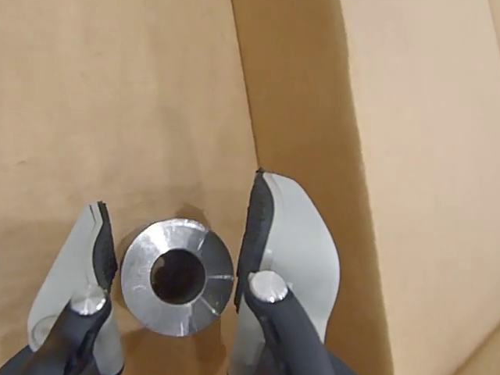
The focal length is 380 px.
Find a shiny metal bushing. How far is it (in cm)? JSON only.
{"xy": [210, 279], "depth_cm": 11.8}
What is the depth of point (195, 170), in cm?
17.6
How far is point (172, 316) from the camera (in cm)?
11.5
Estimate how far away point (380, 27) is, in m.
0.135
